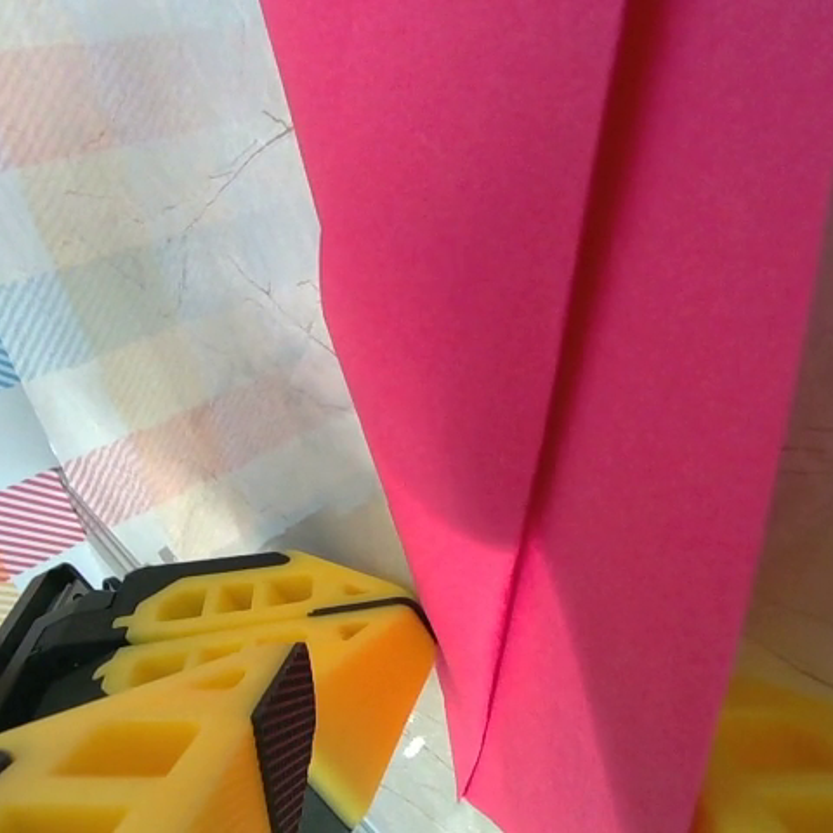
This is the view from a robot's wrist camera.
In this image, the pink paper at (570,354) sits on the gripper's right.
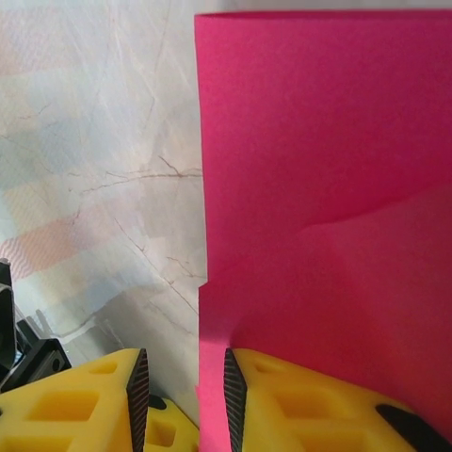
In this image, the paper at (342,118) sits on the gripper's right.
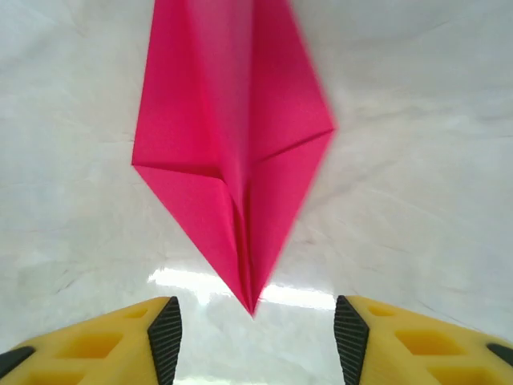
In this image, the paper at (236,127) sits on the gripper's left.
